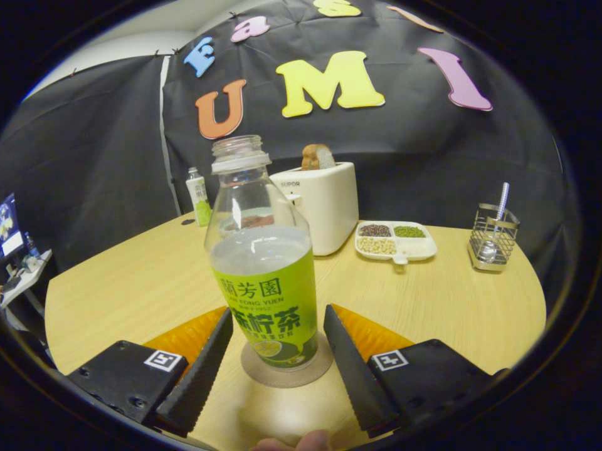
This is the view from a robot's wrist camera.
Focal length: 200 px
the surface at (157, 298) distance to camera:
25 cm
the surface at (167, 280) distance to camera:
31 cm
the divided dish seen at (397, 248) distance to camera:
32 cm
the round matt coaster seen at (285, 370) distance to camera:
14 cm
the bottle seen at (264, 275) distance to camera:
9 cm
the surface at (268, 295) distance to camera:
10 cm
